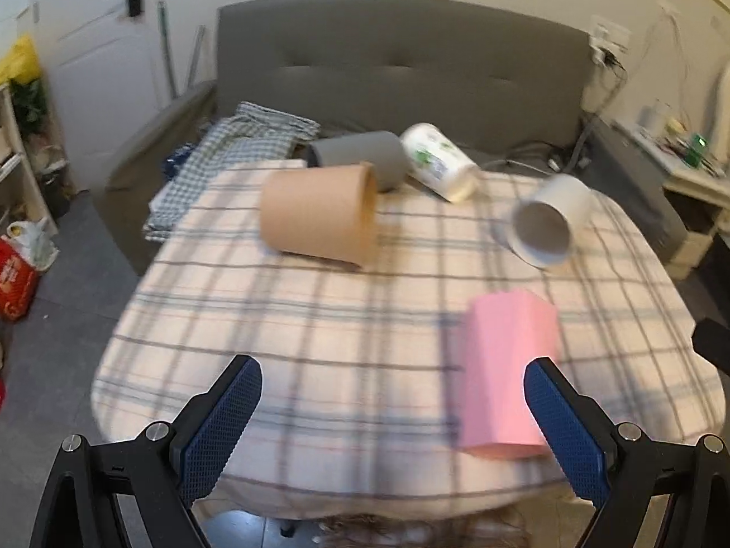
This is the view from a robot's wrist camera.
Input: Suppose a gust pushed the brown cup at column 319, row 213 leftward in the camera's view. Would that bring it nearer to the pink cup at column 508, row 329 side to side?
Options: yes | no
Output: no
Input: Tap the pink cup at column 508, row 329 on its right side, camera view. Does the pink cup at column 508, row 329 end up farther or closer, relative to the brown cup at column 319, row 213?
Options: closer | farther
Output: closer
